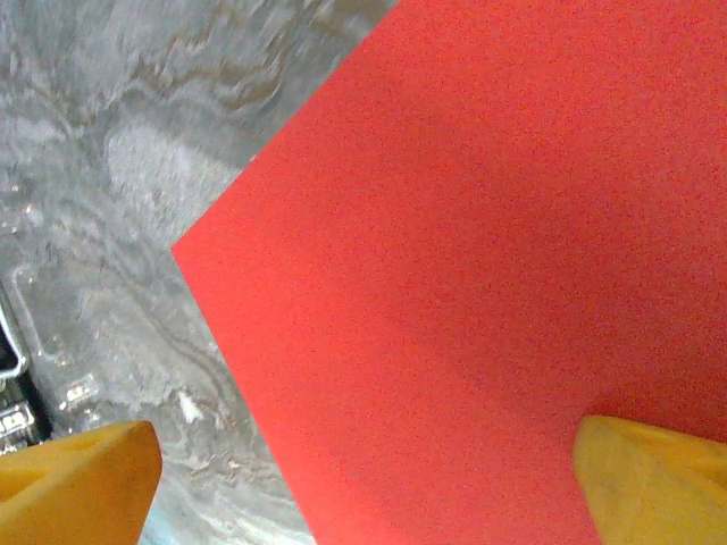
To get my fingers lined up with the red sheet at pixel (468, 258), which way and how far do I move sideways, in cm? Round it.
I'd say 2 centimetres right.
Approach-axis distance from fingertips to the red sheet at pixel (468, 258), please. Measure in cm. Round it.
Something like 2 centimetres.
